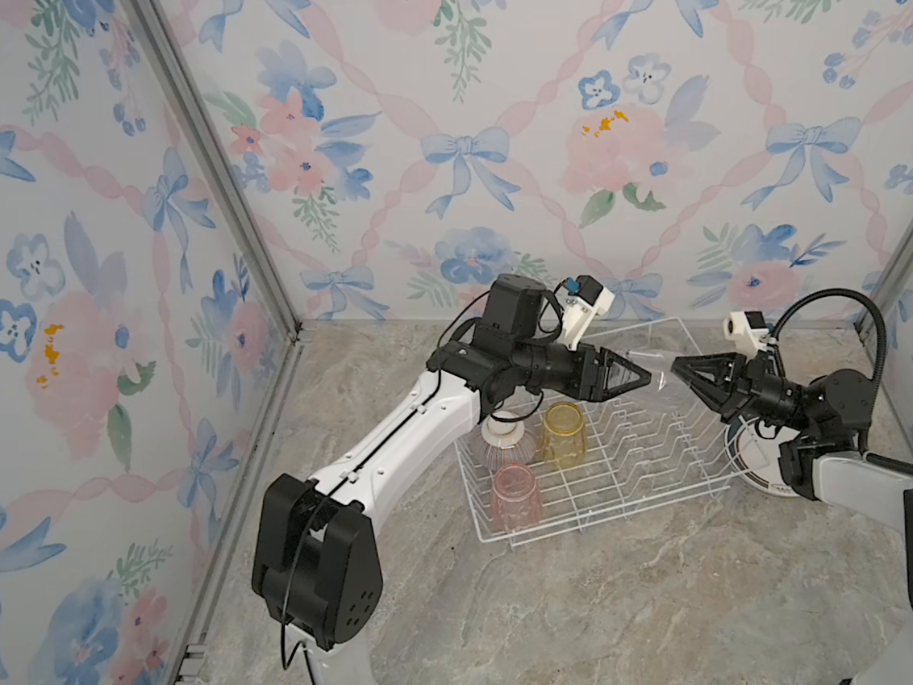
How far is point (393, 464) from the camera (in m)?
0.52
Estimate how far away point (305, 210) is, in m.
1.06
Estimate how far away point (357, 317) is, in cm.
125.1
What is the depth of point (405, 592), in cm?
88.8
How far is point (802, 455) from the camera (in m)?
0.72
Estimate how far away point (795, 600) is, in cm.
88.5
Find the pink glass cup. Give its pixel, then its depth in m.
(516, 503), 0.871 m
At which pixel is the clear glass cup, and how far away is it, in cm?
(717, 549), 92.5 cm
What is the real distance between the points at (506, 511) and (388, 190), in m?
0.59
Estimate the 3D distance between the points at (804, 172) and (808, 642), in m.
0.74
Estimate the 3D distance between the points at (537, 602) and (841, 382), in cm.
51.1
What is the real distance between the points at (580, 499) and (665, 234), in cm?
50.7
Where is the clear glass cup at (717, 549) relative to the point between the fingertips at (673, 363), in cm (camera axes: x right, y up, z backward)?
10.1, -27.9, -15.2
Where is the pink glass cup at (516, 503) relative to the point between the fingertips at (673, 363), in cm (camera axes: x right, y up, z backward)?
-20.5, -19.8, -9.7
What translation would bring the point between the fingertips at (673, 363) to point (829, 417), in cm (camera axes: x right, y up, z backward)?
16.0, -6.5, 8.6
